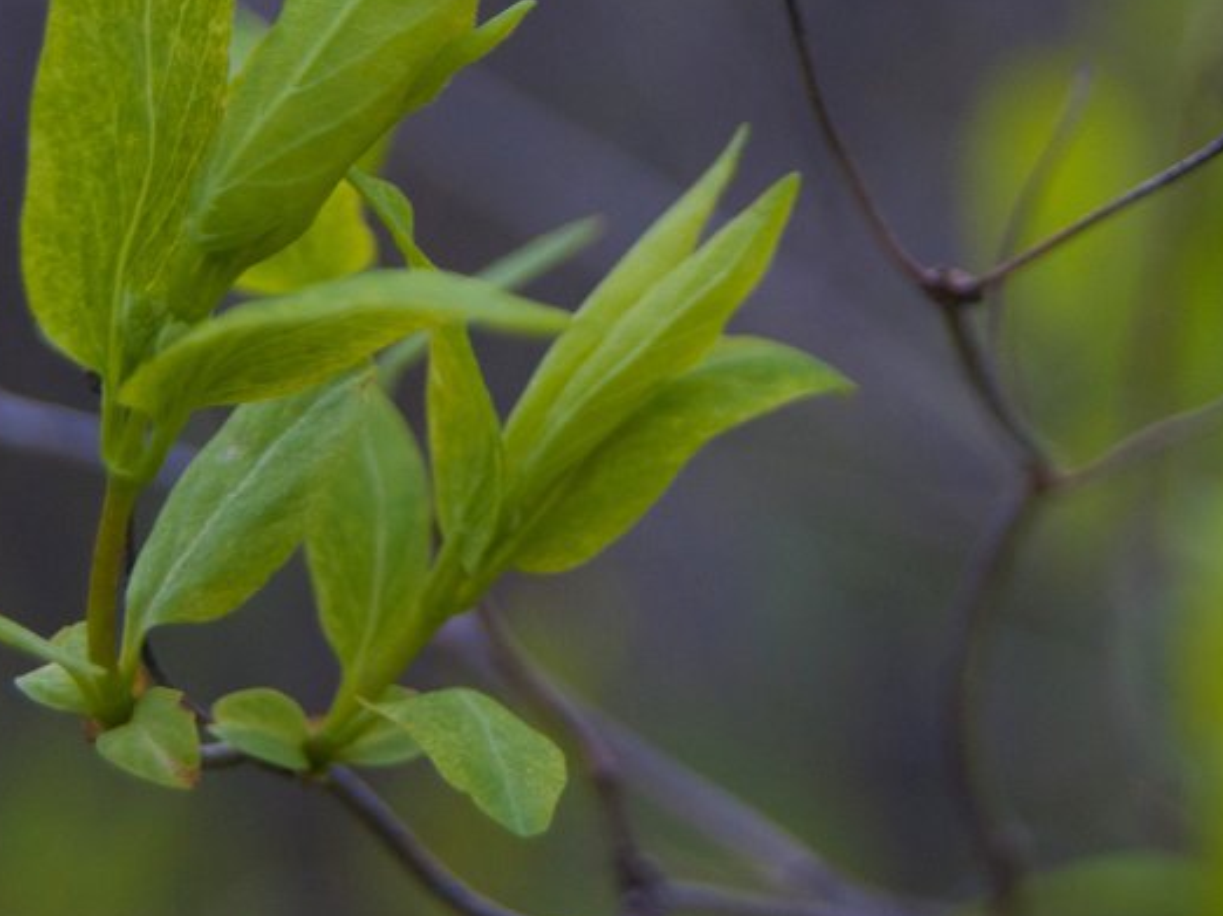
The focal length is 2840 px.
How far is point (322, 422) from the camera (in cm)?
16.9
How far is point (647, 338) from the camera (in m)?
0.17
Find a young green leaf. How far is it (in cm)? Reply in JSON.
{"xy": [130, 57], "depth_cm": 16.1}
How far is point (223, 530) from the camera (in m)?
0.17
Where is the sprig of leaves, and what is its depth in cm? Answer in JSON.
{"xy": [319, 322], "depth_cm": 15.9}
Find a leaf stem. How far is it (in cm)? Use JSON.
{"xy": [108, 572], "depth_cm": 16.2}
